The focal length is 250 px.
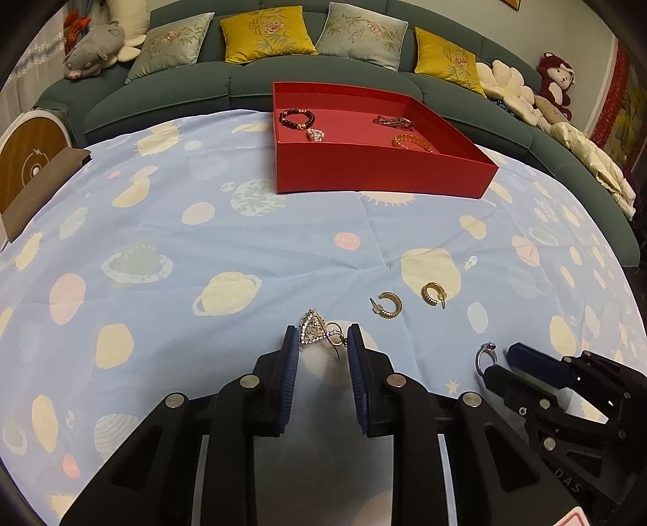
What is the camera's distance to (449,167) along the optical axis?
0.687ft

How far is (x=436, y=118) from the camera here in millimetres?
299

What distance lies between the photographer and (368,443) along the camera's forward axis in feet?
0.352

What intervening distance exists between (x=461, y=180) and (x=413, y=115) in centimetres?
21.0

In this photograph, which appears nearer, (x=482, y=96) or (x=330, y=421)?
(x=330, y=421)

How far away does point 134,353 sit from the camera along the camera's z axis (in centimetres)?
11.5

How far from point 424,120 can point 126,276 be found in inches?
17.07

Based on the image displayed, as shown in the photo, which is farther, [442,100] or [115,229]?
[442,100]

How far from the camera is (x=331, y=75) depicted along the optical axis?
2.231ft

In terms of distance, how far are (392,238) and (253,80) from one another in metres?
0.824

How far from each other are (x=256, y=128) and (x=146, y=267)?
234 millimetres

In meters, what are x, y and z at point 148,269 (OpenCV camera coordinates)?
(-0.130, -0.002, 0.151)

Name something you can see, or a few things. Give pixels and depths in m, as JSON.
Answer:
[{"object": "sparkly pendant", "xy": [313, 332], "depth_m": 0.142}, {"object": "red tray", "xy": [380, 170], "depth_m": 0.206}]

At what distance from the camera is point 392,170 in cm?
20.7

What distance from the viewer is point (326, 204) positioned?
20.7 centimetres

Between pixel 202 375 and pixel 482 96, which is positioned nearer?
pixel 202 375

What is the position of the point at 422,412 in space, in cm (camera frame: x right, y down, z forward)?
(2.9, 4.2, 6.2)

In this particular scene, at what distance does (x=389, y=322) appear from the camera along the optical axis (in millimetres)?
151
